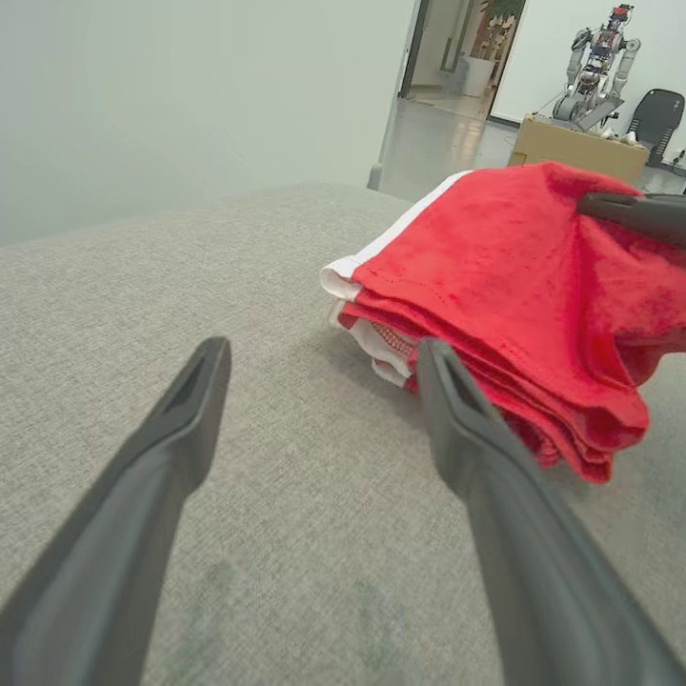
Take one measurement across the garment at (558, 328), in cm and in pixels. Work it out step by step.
Real size ≈ 14.2 cm
Opposite edges: (419, 202), (646, 407)
Size in the image = √((646 - 419)² + (407 - 202)²) = 306 px
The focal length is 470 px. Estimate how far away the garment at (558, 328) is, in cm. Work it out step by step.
Distance from the camera = focal length · real size / size in the image = 470 · 14.2 / 306 = 21.8 cm
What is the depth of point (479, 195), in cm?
24.5
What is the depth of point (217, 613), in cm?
13.4
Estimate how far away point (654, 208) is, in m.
0.208
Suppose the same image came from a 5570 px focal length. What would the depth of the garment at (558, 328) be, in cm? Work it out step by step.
Distance from the camera = focal length · real size / size in the image = 5570 · 14.2 / 306 = 258.5 cm
